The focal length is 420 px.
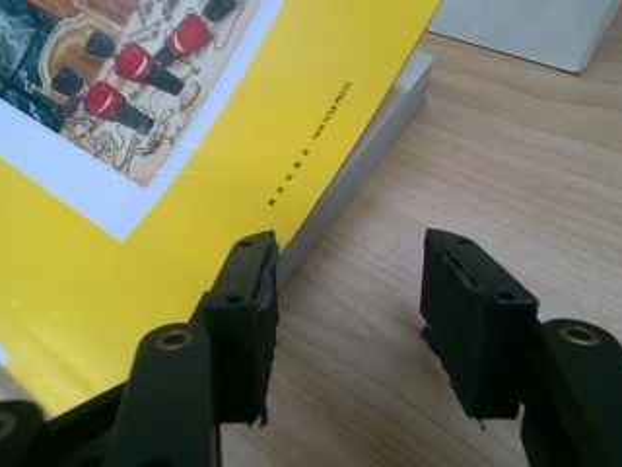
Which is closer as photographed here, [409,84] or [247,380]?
[247,380]

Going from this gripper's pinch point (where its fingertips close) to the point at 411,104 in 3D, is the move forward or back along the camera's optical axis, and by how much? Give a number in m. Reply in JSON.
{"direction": "forward", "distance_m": 0.027}

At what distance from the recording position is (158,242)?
0.102 m

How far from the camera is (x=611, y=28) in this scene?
16.6cm

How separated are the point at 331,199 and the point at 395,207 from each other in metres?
0.026

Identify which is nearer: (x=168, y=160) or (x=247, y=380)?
(x=247, y=380)

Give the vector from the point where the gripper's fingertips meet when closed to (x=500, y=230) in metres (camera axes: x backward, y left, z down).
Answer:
(-0.013, -0.047, -0.007)

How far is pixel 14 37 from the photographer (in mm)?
140

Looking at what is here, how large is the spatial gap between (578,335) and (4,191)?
0.503ft

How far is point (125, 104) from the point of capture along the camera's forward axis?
0.422ft

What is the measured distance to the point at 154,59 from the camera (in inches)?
5.07

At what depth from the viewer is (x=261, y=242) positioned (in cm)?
8.9

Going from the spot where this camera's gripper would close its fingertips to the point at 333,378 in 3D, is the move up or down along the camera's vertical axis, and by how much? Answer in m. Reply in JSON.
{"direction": "down", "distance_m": 0.031}

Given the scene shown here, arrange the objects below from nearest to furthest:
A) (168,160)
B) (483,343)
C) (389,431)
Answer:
(483,343), (389,431), (168,160)

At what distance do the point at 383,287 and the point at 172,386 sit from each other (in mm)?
75

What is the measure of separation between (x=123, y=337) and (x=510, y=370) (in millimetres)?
79

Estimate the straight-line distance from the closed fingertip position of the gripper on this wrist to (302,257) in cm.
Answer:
1.6

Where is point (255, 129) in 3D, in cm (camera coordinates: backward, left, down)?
(-10.4, 1.4, -2.6)

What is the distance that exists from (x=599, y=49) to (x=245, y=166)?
0.491 ft

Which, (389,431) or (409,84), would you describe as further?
(409,84)

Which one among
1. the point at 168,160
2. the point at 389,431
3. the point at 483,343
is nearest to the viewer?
the point at 483,343

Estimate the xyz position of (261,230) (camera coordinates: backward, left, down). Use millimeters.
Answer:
(-99, 12, -1)

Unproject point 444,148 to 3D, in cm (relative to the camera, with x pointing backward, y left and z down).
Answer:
(-14.2, -4.5, -2.9)

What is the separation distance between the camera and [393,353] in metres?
0.110

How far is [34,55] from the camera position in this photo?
0.453 feet

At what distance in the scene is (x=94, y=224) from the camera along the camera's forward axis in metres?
0.122

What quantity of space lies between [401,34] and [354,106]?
0.025m
